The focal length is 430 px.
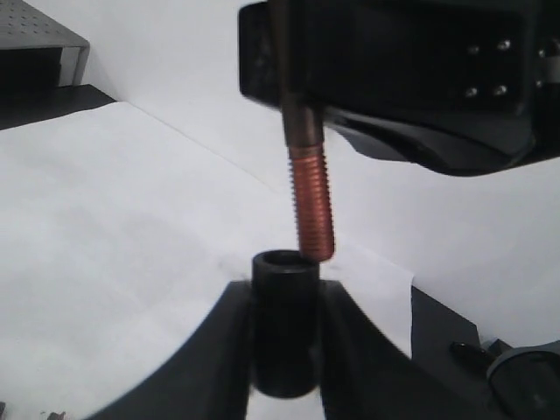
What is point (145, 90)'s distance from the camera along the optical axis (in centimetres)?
71.7

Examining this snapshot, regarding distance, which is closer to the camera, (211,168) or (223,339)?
(223,339)

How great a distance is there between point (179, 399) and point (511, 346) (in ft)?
2.40

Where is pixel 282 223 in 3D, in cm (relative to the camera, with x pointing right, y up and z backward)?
(0.2, -4.8, -64.7)

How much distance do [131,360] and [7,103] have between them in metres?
0.41

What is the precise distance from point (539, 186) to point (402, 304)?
0.781ft

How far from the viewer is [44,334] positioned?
1.144 ft

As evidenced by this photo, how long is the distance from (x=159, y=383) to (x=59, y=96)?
692 millimetres

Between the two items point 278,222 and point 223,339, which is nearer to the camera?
point 223,339

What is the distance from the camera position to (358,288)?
0.60 metres

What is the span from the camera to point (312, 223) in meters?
0.11

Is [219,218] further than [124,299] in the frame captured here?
Yes

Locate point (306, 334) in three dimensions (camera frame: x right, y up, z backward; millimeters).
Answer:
(6, -35, -105)

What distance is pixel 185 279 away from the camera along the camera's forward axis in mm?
467

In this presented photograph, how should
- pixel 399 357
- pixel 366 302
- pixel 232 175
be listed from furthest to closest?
pixel 232 175
pixel 366 302
pixel 399 357

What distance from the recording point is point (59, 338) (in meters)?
0.35

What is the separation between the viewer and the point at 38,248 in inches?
16.31

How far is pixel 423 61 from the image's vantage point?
0.10 meters

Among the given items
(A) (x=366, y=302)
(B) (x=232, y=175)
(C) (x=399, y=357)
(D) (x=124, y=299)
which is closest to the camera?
(C) (x=399, y=357)

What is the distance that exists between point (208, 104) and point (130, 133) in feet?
0.42

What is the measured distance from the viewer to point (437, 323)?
2.037ft

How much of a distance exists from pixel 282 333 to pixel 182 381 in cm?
3.6

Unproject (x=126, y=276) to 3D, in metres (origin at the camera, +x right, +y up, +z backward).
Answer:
(-0.154, -0.085, -0.434)
